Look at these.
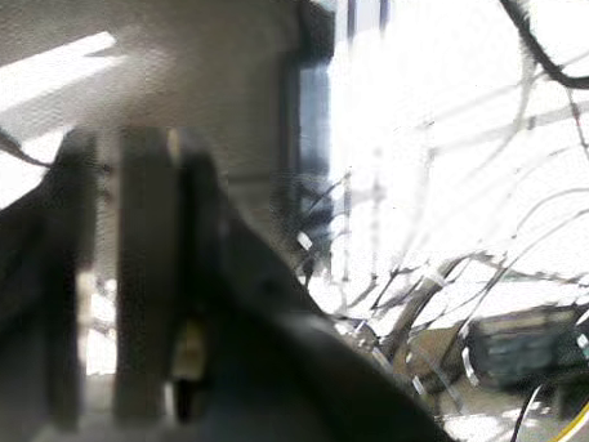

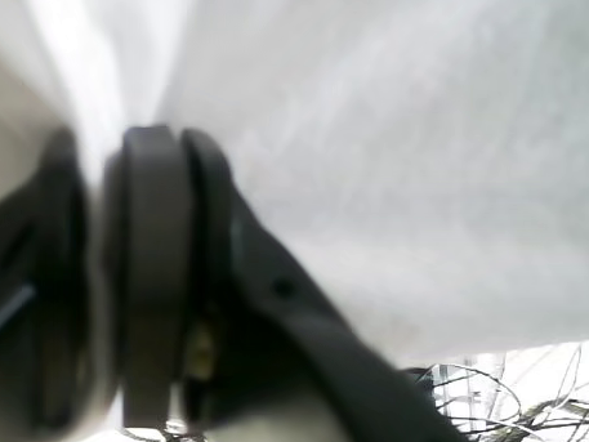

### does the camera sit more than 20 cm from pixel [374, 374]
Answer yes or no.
No

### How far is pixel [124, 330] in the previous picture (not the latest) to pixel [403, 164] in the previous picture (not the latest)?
~73.0 cm

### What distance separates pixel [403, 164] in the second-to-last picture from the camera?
Roughly 80.8 cm from the viewpoint.

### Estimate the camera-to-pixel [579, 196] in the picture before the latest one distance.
Around 86.1 cm.

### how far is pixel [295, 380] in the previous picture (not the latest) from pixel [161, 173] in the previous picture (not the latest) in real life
Approximately 3.9 cm.

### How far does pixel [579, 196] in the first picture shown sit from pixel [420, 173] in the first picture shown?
It comes to 17.6 cm.

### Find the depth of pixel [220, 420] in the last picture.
About 9.8 cm from the camera.

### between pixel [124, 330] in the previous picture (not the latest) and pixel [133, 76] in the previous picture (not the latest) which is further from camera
I think pixel [133, 76] in the previous picture (not the latest).

